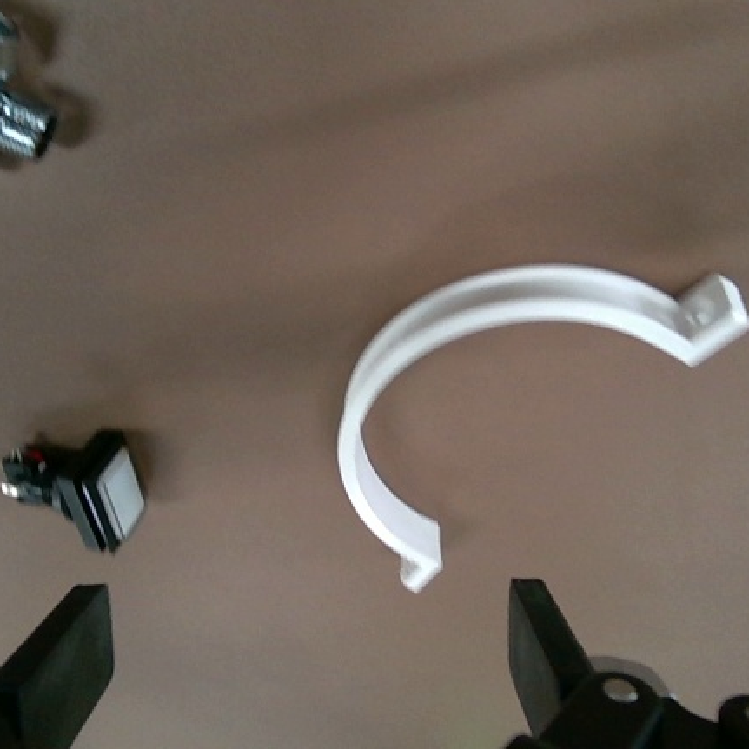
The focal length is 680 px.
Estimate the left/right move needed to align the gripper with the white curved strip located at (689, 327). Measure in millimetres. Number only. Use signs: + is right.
+130

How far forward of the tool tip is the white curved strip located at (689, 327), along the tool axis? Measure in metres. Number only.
0.083

